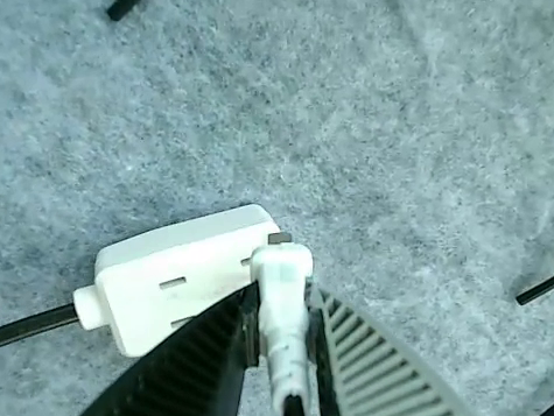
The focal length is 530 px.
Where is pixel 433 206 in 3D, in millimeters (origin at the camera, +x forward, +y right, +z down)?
(162, 48, 0)

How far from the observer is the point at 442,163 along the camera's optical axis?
15.7 centimetres

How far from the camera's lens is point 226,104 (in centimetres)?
14.4

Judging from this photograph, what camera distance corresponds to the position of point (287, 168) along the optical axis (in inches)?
5.99

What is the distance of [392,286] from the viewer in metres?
0.170

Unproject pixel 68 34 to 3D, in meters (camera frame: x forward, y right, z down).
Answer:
(0.134, -0.051, -0.043)

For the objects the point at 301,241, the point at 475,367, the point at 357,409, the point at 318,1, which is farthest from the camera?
the point at 475,367

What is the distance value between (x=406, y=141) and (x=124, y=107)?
0.259 ft

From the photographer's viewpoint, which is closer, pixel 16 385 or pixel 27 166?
pixel 27 166

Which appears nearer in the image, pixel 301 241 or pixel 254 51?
pixel 254 51

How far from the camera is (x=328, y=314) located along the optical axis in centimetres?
11.5

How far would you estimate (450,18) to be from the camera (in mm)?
144

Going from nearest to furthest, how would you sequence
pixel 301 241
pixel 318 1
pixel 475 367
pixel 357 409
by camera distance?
1. pixel 357 409
2. pixel 318 1
3. pixel 301 241
4. pixel 475 367

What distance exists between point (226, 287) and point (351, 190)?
0.156 ft

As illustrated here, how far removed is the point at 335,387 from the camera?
3.63 inches

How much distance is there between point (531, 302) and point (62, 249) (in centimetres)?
15.4

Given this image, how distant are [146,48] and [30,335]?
0.089 metres

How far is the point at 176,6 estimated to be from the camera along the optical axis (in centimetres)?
13.5

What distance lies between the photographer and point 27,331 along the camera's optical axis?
0.513 feet

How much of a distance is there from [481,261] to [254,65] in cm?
9.6

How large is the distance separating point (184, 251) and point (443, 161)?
8.1cm

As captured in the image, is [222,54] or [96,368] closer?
[222,54]

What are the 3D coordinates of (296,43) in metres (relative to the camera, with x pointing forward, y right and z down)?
(0.141, 0.005, -0.043)
